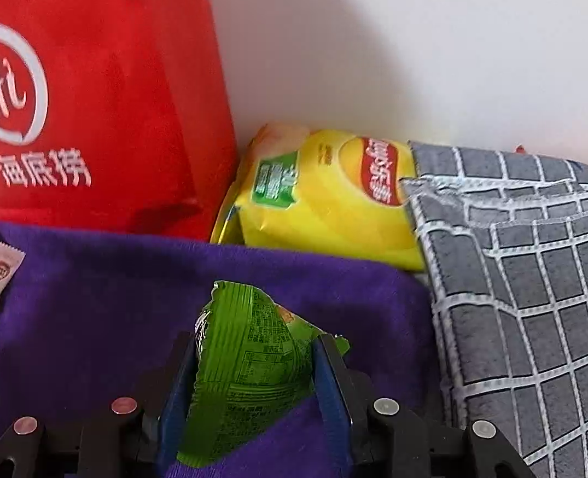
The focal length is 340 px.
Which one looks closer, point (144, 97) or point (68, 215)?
point (144, 97)

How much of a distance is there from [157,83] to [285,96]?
0.144 meters

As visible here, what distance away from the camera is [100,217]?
0.200 metres

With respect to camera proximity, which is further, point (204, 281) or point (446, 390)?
point (204, 281)

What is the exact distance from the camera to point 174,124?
5.82 inches

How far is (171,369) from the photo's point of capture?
0.280ft

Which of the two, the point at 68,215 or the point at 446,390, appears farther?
the point at 68,215

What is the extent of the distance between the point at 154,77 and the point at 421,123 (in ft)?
0.727

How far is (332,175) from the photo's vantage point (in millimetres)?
224

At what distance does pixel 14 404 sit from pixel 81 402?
0.190 feet

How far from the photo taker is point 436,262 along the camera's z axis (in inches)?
6.28

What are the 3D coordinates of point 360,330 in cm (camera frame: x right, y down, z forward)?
(3.8, 5.0, 18.0)

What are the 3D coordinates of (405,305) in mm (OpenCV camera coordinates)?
(62, 36, 177)

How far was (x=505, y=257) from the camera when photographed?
7.64 inches

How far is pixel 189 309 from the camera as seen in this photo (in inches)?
7.85

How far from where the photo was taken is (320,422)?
0.158m

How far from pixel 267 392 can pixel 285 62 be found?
22.7 cm

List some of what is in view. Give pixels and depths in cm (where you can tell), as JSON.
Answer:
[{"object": "grey checked cloth", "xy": [549, 300]}, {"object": "small green snack packet", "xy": [243, 366], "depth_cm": 9.8}, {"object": "yellow chips bag", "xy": [325, 196], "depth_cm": 21.7}]
